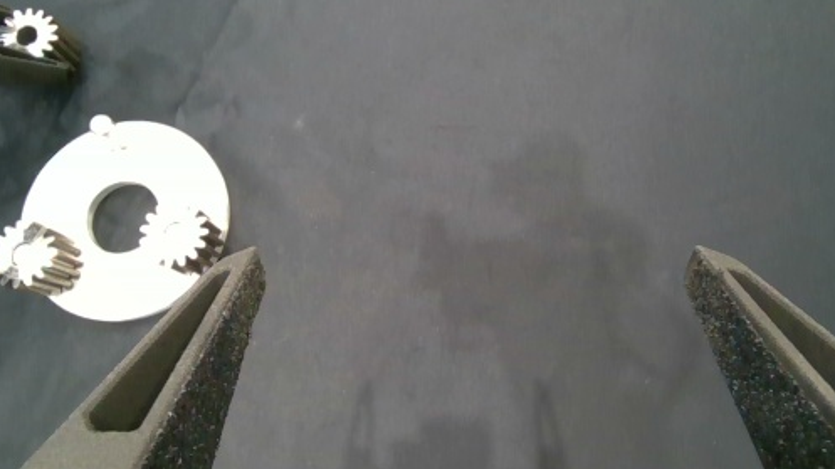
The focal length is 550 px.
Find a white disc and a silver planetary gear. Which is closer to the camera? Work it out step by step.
White disc: at (141, 153), depth ≈ 37.0 cm
Silver planetary gear: at (178, 232), depth ≈ 32.9 cm
Depths: 32.9 < 37.0
Closer to the camera: silver planetary gear
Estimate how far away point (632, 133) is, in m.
0.371
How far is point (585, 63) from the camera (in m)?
0.383
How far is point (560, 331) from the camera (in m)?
0.344
